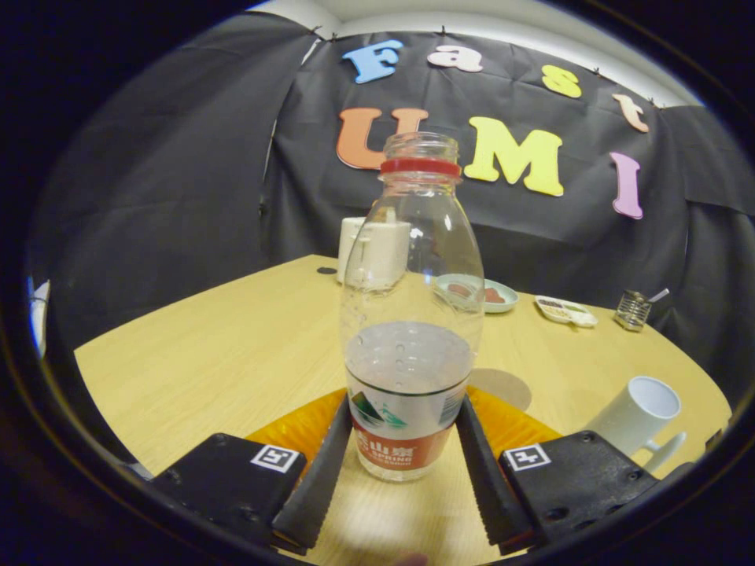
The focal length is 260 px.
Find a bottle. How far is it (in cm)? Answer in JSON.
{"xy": [409, 315], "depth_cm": 9.0}
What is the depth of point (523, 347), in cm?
36.1
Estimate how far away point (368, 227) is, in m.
0.093
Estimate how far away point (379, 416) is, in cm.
10.3
